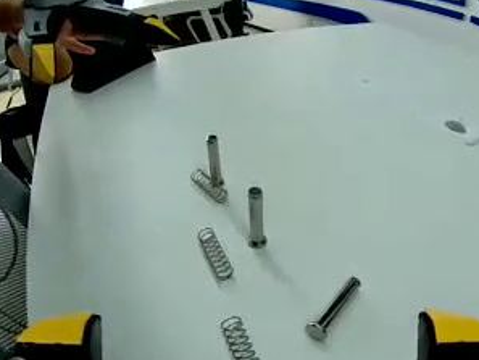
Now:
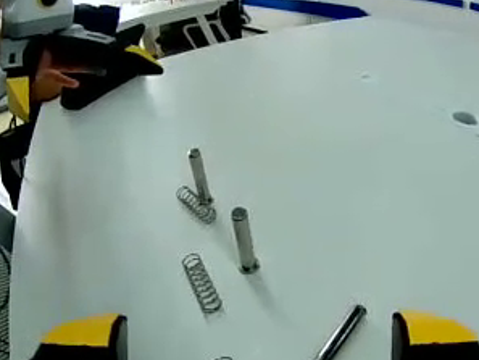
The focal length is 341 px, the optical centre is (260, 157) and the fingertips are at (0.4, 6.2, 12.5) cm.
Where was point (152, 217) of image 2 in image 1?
[167, 193]
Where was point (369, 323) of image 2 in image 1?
[364, 293]
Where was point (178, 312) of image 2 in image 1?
[191, 279]
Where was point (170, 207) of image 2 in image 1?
[184, 186]
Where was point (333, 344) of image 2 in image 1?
[331, 308]
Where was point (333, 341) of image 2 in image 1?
[331, 306]
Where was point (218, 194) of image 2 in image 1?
[230, 177]
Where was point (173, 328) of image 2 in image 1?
[187, 293]
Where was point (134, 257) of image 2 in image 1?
[150, 229]
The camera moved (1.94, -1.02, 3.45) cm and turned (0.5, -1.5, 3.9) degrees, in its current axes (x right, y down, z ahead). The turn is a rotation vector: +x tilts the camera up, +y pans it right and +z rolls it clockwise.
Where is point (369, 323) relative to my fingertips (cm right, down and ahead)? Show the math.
Match in image 1: (364, 293)
Lens distortion: too large to triangulate
Estimated depth ≈ 20.5 cm
Right of the camera ≈ 7.5 cm
Down from the camera ≈ 11.3 cm
From the fingertips = (right, down, depth) − fingertips = (7.5, 11.3, 20.5) − (0.4, 6.2, 12.5) = (7.1, 5.1, 8.0) cm
Between the fingers? no
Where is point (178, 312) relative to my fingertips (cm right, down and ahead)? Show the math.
Match in image 1: (191, 279)
Lens distortion: too large to triangulate
Estimated depth ≈ 22.8 cm
Right of the camera ≈ -6.1 cm
Down from the camera ≈ 11.4 cm
From the fingertips = (right, down, depth) − fingertips = (-6.1, 11.4, 22.8) − (0.4, 6.2, 12.5) = (-6.5, 5.2, 10.3) cm
Between the fingers? no
